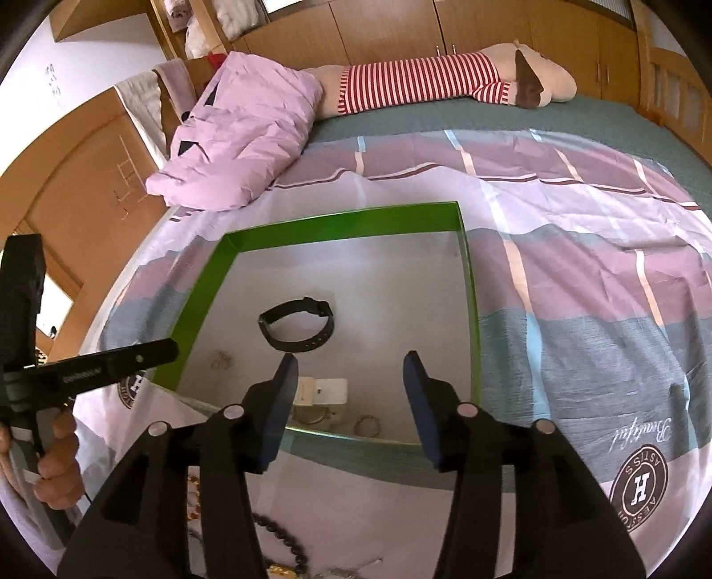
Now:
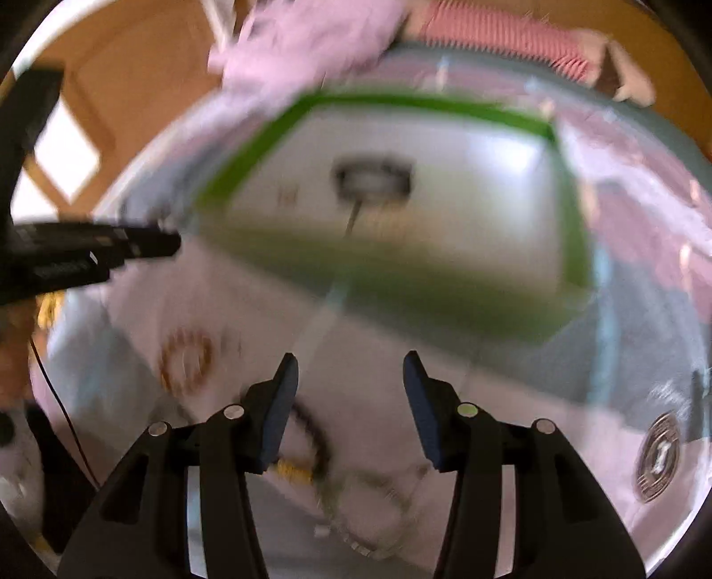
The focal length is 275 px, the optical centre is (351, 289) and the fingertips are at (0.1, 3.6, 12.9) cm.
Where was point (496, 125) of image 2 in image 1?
[405, 224]
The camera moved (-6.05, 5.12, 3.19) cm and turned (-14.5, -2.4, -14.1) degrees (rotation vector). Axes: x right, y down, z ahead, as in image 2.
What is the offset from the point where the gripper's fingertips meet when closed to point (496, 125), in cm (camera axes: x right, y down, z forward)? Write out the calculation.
In image 1: (405, 224)
Lens distortion: too large to triangulate
Estimated depth ≈ 20.8 cm
Right of the camera ≈ 14.3 cm
Down from the camera ≈ -16.3 cm
Offset = (right, down, depth) - fingertips = (14.3, -16.3, 20.8) - (0.1, 3.6, 12.9) = (14.2, -19.9, 7.9) cm
Between the fingers? no
